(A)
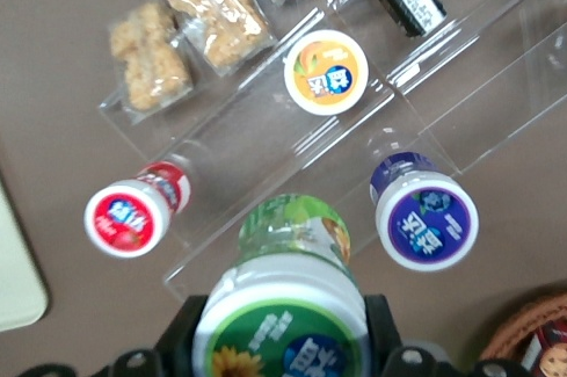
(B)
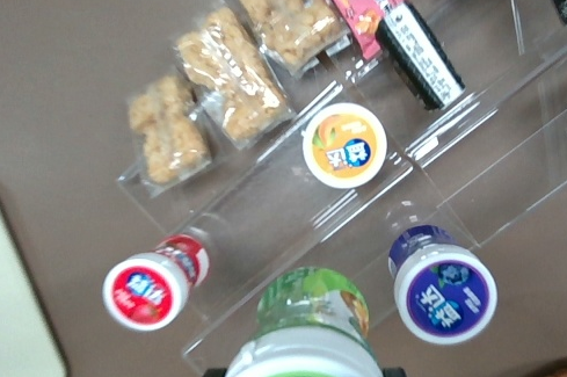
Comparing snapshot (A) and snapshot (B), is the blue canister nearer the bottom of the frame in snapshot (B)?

yes

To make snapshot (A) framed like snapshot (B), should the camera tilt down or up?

up

